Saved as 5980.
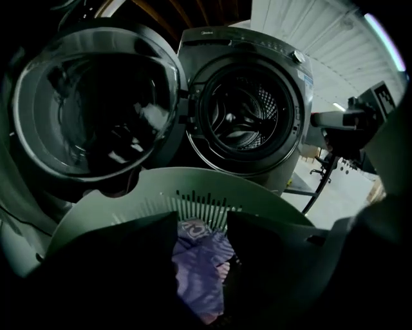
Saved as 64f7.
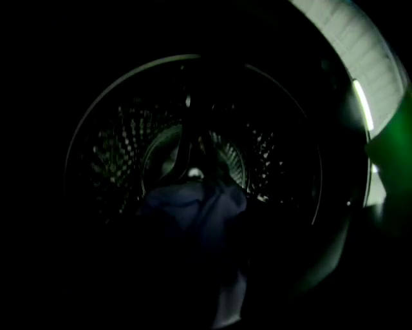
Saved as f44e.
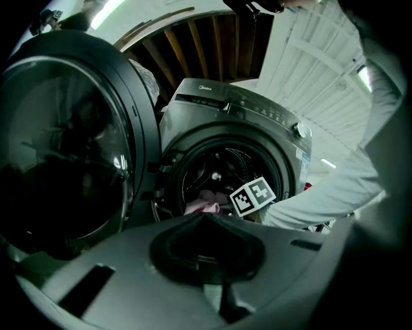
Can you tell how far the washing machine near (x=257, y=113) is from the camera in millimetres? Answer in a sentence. The distance from the camera to the washing machine near (x=257, y=113) comes out to 269 millimeters.
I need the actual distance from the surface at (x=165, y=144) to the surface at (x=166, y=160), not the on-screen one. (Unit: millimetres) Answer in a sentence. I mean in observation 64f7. Between the surface at (x=165, y=144) and the surface at (x=166, y=160), the distance is 67 millimeters.
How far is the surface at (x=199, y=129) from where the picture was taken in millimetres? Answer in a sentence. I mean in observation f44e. The z-distance from the camera to the surface at (x=199, y=129) is 280 millimeters.
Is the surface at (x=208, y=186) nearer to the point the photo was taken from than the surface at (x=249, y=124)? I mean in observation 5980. yes
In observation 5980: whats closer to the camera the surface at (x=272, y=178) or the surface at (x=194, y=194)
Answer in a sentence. Between the surface at (x=194, y=194) and the surface at (x=272, y=178), the nearer to the camera turns out to be the surface at (x=194, y=194).
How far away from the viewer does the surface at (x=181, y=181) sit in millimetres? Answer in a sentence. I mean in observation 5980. The range from the camera to the surface at (x=181, y=181) is 226 millimeters.
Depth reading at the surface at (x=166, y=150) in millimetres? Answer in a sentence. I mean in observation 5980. From the lens, the surface at (x=166, y=150) is about 288 millimeters away.
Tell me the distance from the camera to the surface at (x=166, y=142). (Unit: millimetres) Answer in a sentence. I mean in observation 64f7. The surface at (x=166, y=142) lies at roughly 393 millimeters from the camera.
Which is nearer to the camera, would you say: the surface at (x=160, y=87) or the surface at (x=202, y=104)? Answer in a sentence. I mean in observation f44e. Of the two, the surface at (x=160, y=87) and the surface at (x=202, y=104), the one nearest the camera is the surface at (x=202, y=104).
